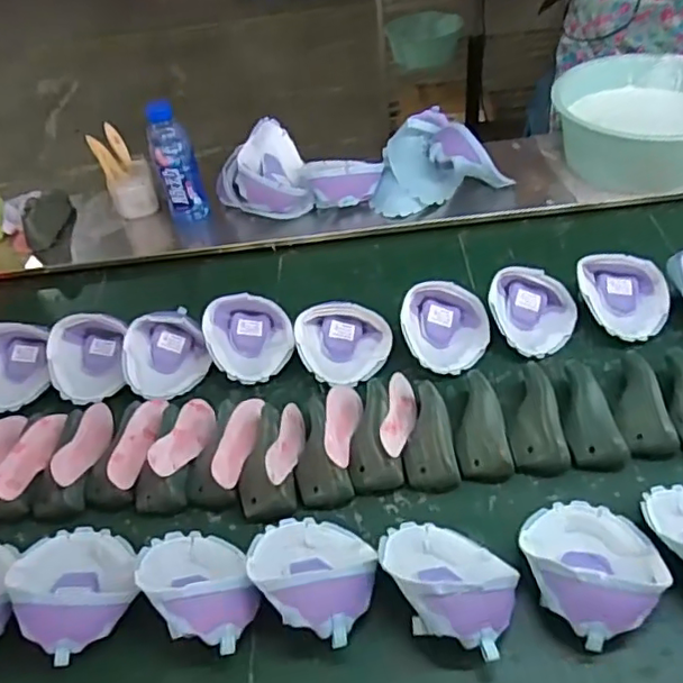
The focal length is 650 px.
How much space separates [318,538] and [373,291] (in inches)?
17.64

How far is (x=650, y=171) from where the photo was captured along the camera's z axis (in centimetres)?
110.2

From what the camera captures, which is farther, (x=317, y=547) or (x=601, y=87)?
(x=601, y=87)

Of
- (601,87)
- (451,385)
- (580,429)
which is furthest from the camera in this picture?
(601,87)

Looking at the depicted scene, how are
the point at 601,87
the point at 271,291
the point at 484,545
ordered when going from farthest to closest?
1. the point at 601,87
2. the point at 271,291
3. the point at 484,545

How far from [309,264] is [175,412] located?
378mm

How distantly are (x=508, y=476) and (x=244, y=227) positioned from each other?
0.696 meters

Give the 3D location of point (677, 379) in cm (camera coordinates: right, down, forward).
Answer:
(40.7, 4.6, 78.1)

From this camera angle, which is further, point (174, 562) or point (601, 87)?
point (601, 87)

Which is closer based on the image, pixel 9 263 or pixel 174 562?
pixel 174 562

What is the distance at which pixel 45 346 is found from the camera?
93.7 centimetres

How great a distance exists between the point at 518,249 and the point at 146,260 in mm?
655

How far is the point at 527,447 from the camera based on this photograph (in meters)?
0.733

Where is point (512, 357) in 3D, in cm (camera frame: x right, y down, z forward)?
(23.0, 2.2, 86.8)

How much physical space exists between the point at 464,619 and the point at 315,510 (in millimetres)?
219

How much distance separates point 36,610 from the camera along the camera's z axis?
2.041 feet

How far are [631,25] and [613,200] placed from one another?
48.1 cm

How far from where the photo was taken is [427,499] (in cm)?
73.2

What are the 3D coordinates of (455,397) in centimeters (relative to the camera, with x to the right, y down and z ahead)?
(14.7, 7.2, 83.5)

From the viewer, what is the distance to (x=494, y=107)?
2672mm

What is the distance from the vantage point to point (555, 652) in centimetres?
59.5

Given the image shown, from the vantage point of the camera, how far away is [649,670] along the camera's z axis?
1.888 ft

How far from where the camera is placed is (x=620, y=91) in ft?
3.902
